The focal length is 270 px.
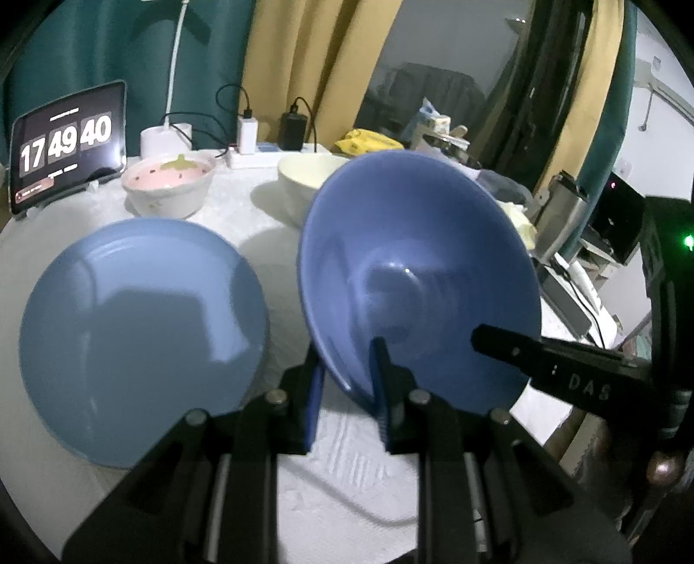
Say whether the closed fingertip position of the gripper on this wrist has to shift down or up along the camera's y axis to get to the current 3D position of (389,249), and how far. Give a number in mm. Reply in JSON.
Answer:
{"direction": "up", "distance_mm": 57}

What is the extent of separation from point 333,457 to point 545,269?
16.86 inches

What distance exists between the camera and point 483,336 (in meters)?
0.15

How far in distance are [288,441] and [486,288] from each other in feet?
0.58

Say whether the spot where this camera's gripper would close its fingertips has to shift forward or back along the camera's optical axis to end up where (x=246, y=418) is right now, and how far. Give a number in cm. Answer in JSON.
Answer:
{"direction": "back", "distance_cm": 6.5}

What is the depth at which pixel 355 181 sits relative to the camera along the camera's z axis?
0.14m

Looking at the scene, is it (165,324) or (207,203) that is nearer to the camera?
(165,324)

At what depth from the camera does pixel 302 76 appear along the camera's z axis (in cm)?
37.8

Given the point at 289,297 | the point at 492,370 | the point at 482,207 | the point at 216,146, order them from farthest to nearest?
the point at 216,146, the point at 289,297, the point at 482,207, the point at 492,370

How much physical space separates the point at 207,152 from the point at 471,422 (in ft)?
1.72

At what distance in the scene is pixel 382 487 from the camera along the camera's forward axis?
12.3cm

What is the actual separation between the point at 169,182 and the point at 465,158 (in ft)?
1.54

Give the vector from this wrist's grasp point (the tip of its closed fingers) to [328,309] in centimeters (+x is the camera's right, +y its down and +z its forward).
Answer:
(-0.9, -1.8, 1.9)

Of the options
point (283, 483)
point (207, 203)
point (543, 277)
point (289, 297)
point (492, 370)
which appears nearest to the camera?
point (283, 483)

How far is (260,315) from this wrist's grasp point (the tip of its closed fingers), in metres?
0.06

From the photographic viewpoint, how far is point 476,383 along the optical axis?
0.15 metres

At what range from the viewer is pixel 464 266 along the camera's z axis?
19.3cm

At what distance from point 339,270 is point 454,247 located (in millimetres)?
93

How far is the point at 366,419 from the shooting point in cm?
15.7

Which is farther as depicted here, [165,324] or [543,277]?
[543,277]

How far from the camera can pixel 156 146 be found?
0.987ft

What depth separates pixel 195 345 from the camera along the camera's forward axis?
15.2cm

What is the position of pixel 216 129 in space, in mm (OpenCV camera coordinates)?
(-243, -282, 402)

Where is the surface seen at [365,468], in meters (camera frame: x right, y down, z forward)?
(0.012, 0.114, 0.131)

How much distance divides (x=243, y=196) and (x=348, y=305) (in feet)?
0.79

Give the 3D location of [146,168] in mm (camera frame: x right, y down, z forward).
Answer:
(-251, -140, 246)

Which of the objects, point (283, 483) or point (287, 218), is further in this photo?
point (287, 218)
